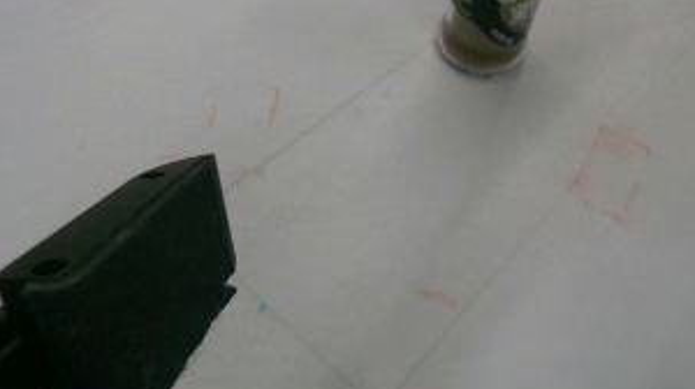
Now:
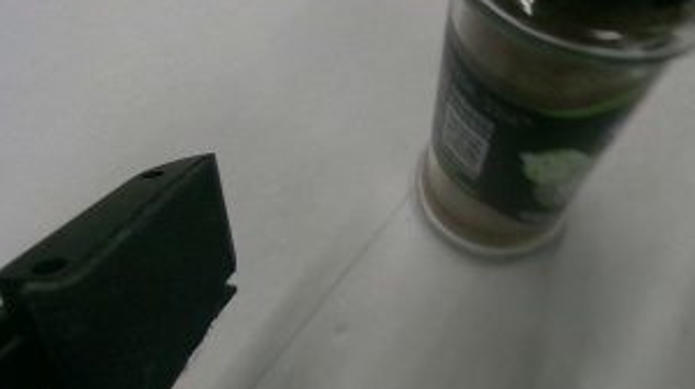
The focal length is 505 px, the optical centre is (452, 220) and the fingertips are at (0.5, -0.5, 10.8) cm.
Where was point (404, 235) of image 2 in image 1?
[424, 60]
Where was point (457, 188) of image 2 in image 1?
[460, 16]
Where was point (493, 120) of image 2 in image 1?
out of view
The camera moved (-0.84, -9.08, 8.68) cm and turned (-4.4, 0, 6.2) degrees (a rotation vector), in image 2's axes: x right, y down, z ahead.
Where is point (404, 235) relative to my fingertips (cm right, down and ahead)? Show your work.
Same point in image 1: (424, 60)
Lens distortion: small
With the camera's turn undone = (424, 60) rotated by (4.4, 0, -6.2) degrees = (403, 20)
Parallax in y = 20 - 235 = -215 px
Pixels from centre = 20 - 220 = -200 px
Depth = (focal length * move down - pixels from centre * move ahead) / parallax = (505 * (-9.08) - (-200) * 8.68) / (-215) = (-4585.4 - (-1736)) / (-215) = -2849.4 / (-215) = 13.3 cm
Right of the camera = (x - centre x) * depth / focal length = (404 - 452) * 13.3 / 505 = -1.3 cm
Down from the camera = (y - centre y) * depth / focal length = (235 - 220) * 13.3 / 505 = 0.4 cm
Offset = (right, down, depth) - fingertips = (-1.3, 0.4, 13.3) - (0.5, -0.5, 10.8) = (-1.8, 0.9, 2.5) cm
Is that point where the fingertips would close? no
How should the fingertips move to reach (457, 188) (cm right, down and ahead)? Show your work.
Same point in image 1: (460, 16)
Lens distortion: small
With the camera's turn undone = (460, 16) rotated by (4.4, 0, -6.2) degrees = (435, -30)
Parallax in y = -30 - 188 = -218 px
Pixels from centre = -30 - 220 = -250 px
Depth = (focal length * move down - pixels from centre * move ahead) / parallax = (505 * (-9.08) - (-250) * 8.68) / (-218) = (-4585.4 - (-2170)) / (-218) = -2415.4 / (-218) = 11.1 cm
Right of the camera = (x - centre x) * depth / focal length = (457 - 452) * 11.1 / 505 = 0.1 cm
Down from the camera = (y - centre y) * depth / focal length = (188 - 220) * 11.1 / 505 = -0.7 cm
Offset = (right, down, depth) - fingertips = (0.1, -0.7, 11.1) - (0.5, -0.5, 10.8) = (-0.4, -0.2, 0.3) cm
Is that point where the fingertips would close? yes
